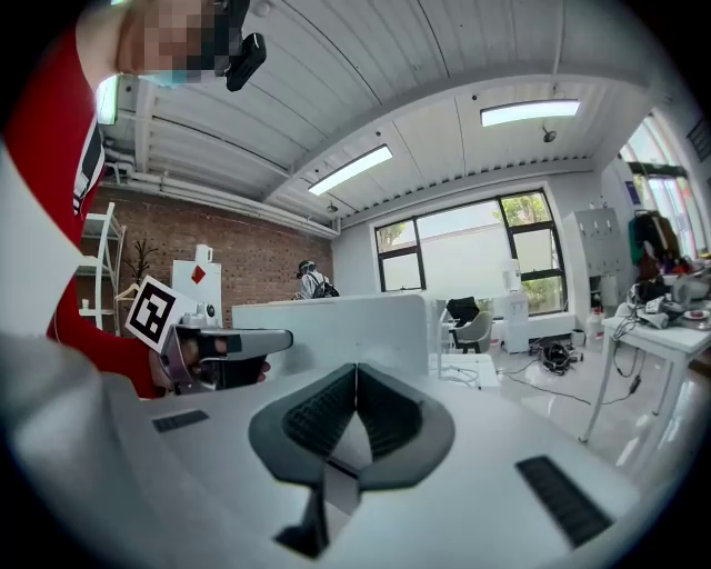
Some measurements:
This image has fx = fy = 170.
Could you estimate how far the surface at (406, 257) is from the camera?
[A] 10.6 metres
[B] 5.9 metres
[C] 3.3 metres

C

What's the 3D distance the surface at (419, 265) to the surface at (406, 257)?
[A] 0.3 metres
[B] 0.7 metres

A

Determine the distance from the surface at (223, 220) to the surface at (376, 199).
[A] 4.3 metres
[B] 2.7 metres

B

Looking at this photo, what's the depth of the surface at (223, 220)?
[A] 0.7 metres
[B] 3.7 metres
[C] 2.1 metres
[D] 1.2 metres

C

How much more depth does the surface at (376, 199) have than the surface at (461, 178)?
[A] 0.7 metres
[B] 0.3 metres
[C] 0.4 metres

A

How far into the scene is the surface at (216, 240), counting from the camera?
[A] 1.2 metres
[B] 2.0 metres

B

